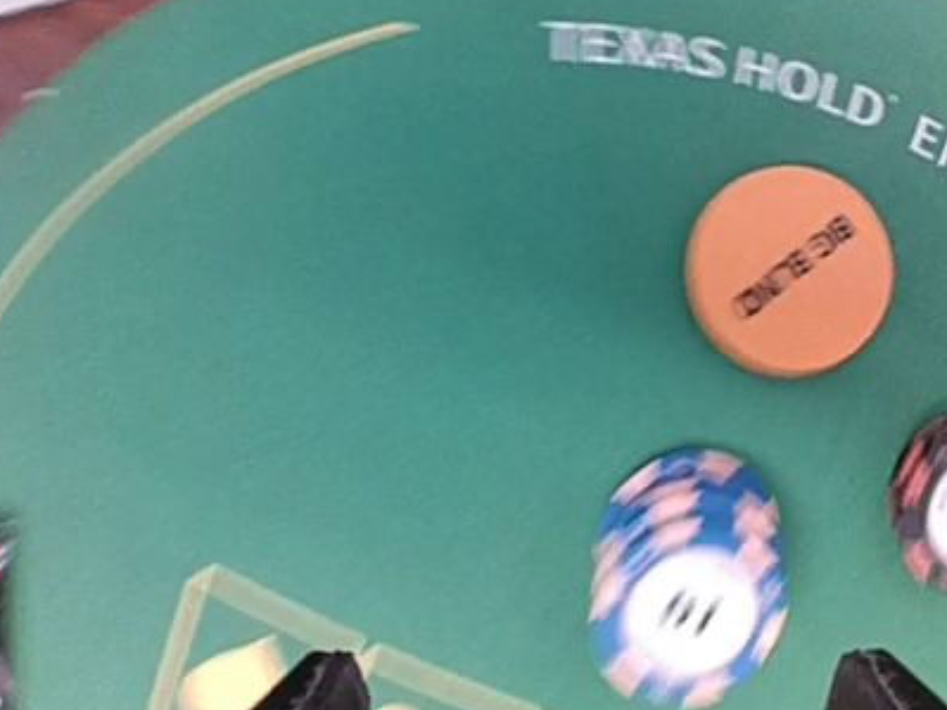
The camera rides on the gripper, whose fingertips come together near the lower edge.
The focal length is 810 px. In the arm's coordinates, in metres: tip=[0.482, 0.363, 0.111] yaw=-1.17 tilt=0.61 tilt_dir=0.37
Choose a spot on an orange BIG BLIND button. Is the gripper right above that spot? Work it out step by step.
Orange BIG BLIND button: at (791, 255)
Where the gripper would land: (588, 595)
Error right in the picture: about 0.049 m
Error up in the picture: about 0.075 m
Picture right, in the arm's axes = (cos(yaw), sin(yaw)) = (cos(-1.17), sin(-1.17)) = (0.390, -0.921)
Picture up, in the arm's axes = (-sin(yaw), cos(yaw)) = (0.921, 0.390)
Move = error right * picture right + error up * picture up = 0.049 * (0.390, -0.921) + 0.075 * (0.921, 0.390) = (0.088, -0.016) m
Target = tip + move = (0.482, 0.363) + (0.088, -0.016) = (0.570, 0.347) m
Distance to move = sqrt(0.088^2 + (-0.016)^2) = 0.089 m
Lined up (within 0.02 m)? 0.089 >= 0.02, so no
